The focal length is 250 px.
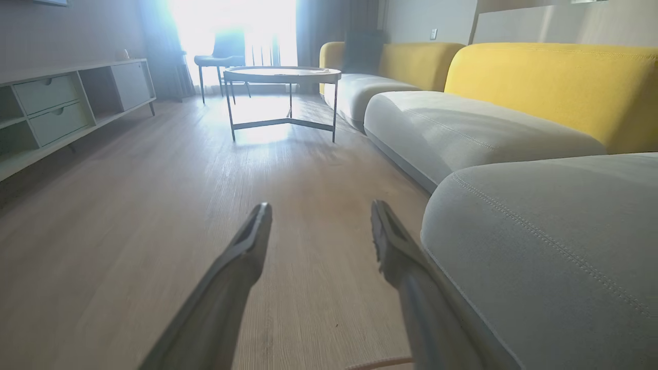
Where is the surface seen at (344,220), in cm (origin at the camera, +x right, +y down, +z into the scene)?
(6.7, 17.4, 100.7)

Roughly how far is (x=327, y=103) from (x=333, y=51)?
0.622 meters

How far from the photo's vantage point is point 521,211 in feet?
1.529

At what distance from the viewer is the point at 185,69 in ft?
10.244

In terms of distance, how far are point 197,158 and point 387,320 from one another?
140.1cm

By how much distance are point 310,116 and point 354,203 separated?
56.70 inches

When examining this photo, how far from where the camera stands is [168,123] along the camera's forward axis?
2.206m

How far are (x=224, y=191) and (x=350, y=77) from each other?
62.17 inches

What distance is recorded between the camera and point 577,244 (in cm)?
37.8

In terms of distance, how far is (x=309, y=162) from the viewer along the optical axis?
1.505 metres

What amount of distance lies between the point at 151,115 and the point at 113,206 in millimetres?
1755

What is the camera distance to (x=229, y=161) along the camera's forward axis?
150.1 centimetres

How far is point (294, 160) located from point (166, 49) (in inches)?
103.82

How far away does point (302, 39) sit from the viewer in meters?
3.393

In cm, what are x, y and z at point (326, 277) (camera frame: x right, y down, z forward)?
(-0.3, 30.2, 75.3)

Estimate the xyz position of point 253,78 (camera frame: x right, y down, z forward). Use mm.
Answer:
(-458, -606, 1548)

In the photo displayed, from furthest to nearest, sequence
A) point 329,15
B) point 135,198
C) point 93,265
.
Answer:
point 329,15
point 135,198
point 93,265

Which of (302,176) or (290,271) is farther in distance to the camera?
(302,176)

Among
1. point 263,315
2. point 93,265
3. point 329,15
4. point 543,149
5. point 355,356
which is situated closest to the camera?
point 355,356

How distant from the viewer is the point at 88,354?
52.9 centimetres

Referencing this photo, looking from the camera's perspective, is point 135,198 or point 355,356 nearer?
point 355,356

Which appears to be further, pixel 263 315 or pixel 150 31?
pixel 150 31

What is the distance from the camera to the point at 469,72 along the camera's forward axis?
67.79 inches
